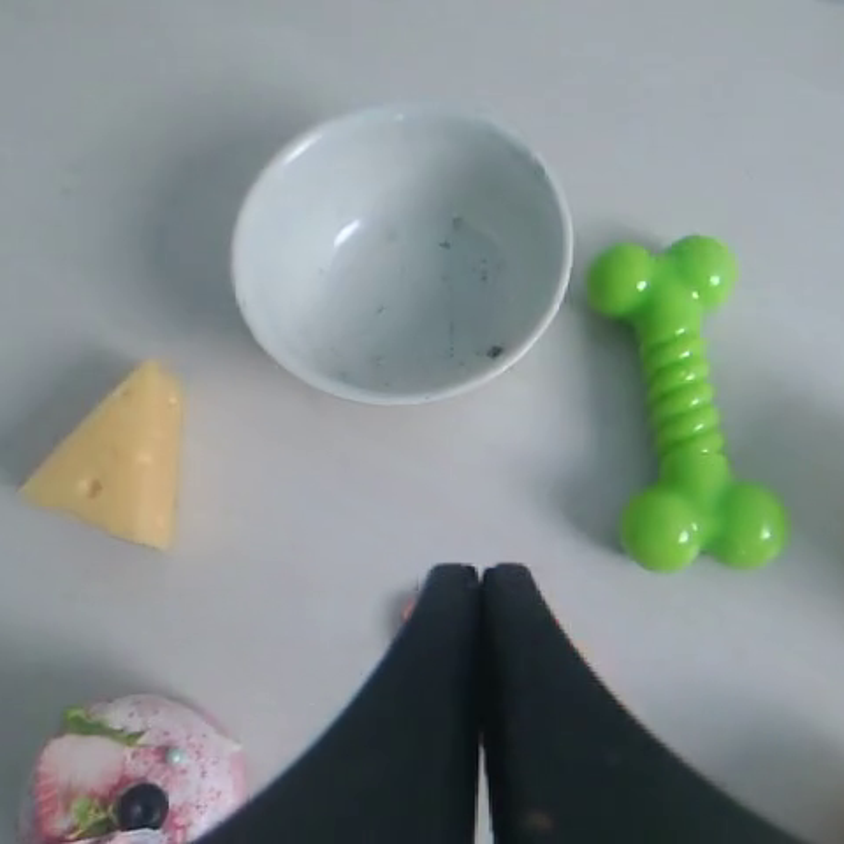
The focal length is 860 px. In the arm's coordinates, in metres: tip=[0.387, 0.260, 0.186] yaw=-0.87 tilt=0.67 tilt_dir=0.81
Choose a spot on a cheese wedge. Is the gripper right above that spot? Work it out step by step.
Cheese wedge: pixel (109, 475)
Going straight down, the gripper lands at: (514, 652)
Error right in the image: about -0.146 m
Error up in the image: about 0.061 m
Image right, in the arm's axes = (cos(yaw), sin(yaw)) = (cos(-0.87), sin(-0.87)) = (0.645, -0.764)
Image up, in the arm's axes = (-sin(yaw), cos(yaw)) = (0.764, 0.645)
Move = error right * image right + error up * image up = -0.146 * (0.645, -0.764) + 0.061 * (0.764, 0.645) = (-0.048, 0.151) m
New position = tip + move = (0.387, 0.260) + (-0.048, 0.151) = (0.339, 0.411) m
Distance to move = sqrt((-0.048)^2 + 0.151^2) = 0.158 m
Lined up (within 0.02 m)? 0.158 >= 0.02, so no
